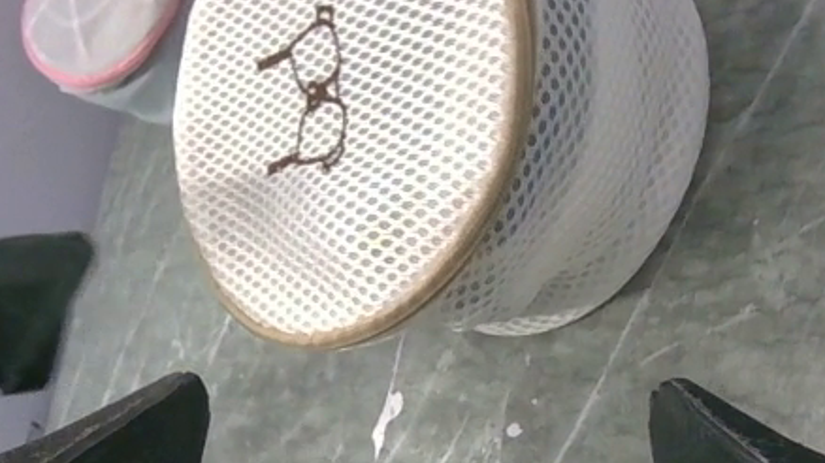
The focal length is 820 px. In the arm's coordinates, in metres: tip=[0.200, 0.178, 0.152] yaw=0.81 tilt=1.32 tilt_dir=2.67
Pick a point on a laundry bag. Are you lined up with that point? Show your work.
Laundry bag: at (441, 104)
Spot straight below the gripper: (808, 456)
Error right in the image: about -0.040 m
Error up in the image: about 0.093 m
Image right, in the arm's axes = (cos(yaw), sin(yaw)) = (cos(0.81), sin(0.81)) = (0.689, 0.724)
Image up, in the arm's axes = (-sin(yaw), cos(yaw)) = (-0.724, 0.689)
Move = error right * image right + error up * image up = -0.040 * (0.689, 0.724) + 0.093 * (-0.724, 0.689) = (-0.095, 0.035) m
New position = tip + move = (0.200, 0.178) + (-0.095, 0.035) = (0.105, 0.213) m
Length of the move = sqrt((-0.095)^2 + 0.035^2) = 0.101 m
Lined up (within 0.02 m)? 0.101 >= 0.02, so no
